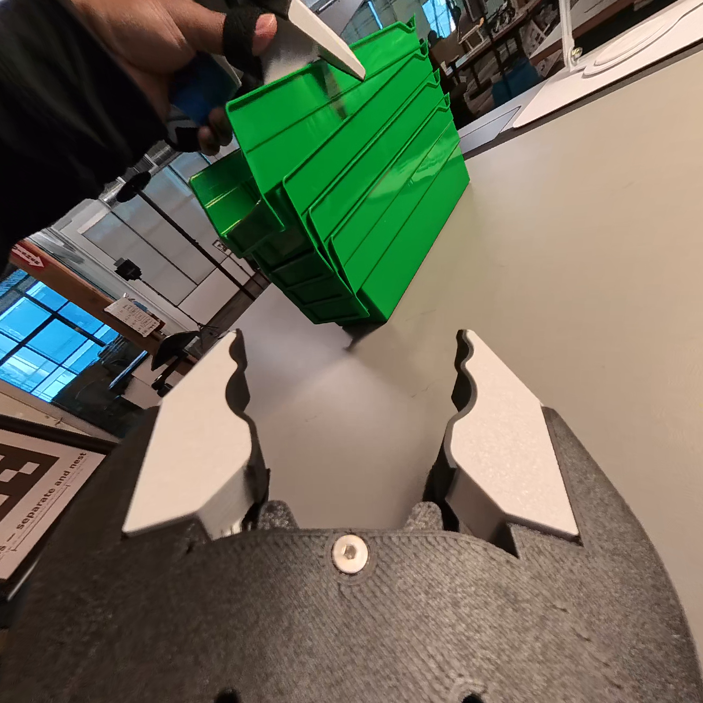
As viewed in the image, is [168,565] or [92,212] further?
[92,212]

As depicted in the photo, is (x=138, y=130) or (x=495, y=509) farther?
(x=138, y=130)

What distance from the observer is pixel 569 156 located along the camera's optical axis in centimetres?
29.0

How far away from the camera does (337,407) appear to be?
10.23 inches

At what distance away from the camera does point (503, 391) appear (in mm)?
93

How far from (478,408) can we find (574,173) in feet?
0.990

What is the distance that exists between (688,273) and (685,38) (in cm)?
34.1

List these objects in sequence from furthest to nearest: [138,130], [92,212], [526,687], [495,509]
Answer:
[92,212]
[138,130]
[495,509]
[526,687]

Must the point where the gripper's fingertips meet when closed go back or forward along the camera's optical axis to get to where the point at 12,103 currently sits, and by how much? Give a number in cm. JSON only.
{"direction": "forward", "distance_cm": 4.6}

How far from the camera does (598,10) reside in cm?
107.6

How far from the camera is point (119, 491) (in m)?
0.063

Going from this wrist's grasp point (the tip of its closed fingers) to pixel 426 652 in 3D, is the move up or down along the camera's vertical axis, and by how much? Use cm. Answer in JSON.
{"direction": "down", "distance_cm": 5.6}

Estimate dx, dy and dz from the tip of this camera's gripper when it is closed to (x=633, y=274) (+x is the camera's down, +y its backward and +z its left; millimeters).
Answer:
(-29, -14, -161)

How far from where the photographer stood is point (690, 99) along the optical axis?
0.232 metres

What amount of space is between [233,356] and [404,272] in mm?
238

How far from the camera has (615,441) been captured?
123 mm

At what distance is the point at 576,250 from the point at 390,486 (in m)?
0.203

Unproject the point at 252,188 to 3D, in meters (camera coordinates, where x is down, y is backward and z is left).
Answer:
(-0.162, -0.293, 0.099)

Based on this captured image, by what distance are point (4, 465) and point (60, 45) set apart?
0.653 m

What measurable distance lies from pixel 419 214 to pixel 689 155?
0.200 meters

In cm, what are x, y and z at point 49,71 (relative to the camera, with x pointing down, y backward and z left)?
(-19.0, -20.0, 20.5)

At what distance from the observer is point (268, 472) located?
0.849ft

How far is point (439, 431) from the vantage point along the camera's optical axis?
17.9 cm

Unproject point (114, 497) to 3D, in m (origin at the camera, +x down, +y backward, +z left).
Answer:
(0.031, -0.062, 0.050)

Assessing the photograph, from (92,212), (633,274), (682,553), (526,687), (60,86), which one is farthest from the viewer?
(92,212)

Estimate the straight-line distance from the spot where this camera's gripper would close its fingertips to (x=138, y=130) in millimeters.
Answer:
255

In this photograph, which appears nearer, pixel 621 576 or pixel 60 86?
pixel 621 576
